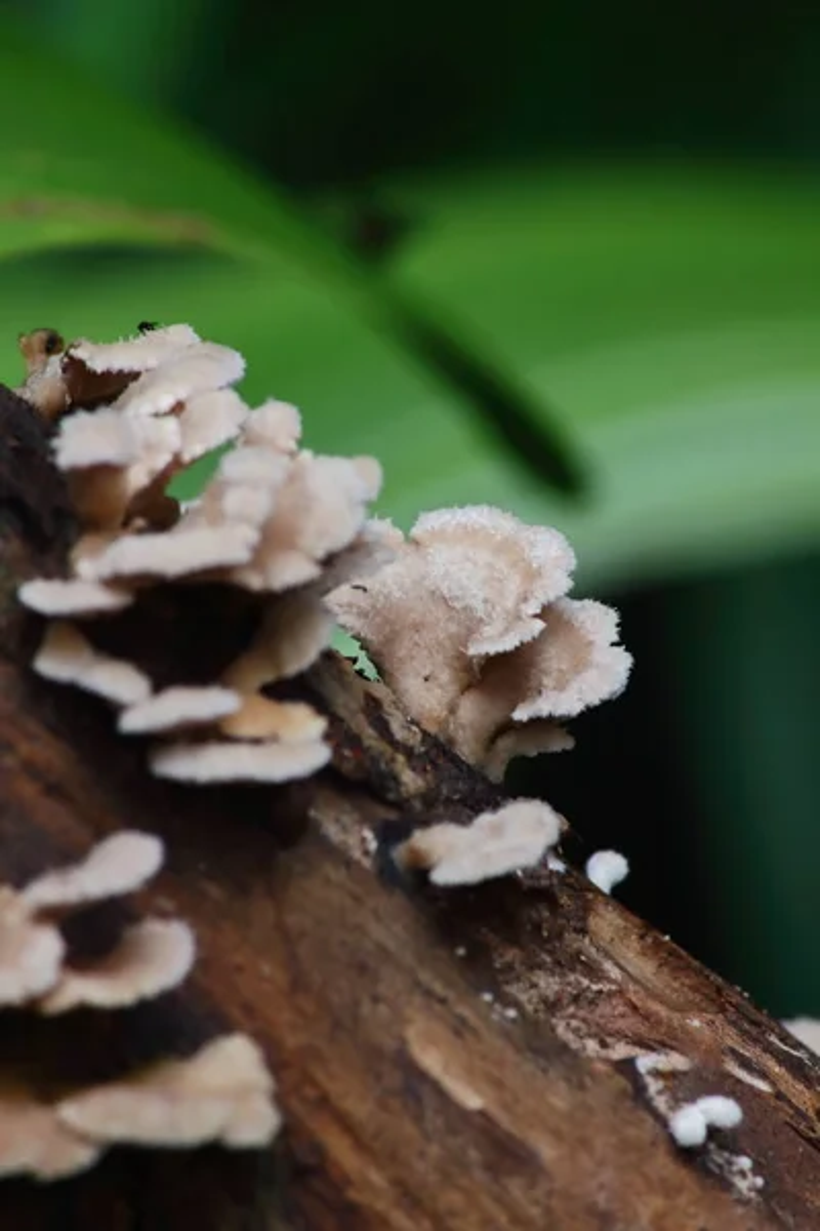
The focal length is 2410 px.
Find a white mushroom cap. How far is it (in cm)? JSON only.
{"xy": [183, 1102], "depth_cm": 18.6}
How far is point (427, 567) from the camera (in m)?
0.249
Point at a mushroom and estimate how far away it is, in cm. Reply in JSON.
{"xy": [484, 634], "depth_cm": 24.2}
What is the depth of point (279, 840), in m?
0.216
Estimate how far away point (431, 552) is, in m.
0.249
